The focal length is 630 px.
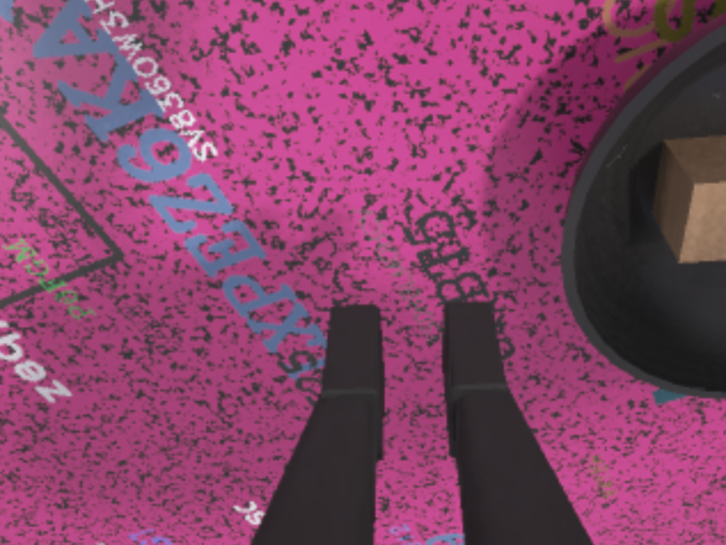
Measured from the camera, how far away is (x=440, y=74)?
15.7cm

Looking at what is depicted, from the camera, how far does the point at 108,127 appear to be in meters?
0.173

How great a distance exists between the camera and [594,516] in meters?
0.272

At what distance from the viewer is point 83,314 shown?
216 millimetres

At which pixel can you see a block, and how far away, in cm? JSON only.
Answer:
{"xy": [720, 198], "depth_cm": 14.2}

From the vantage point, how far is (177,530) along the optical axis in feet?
0.962

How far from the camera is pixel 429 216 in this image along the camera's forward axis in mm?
183
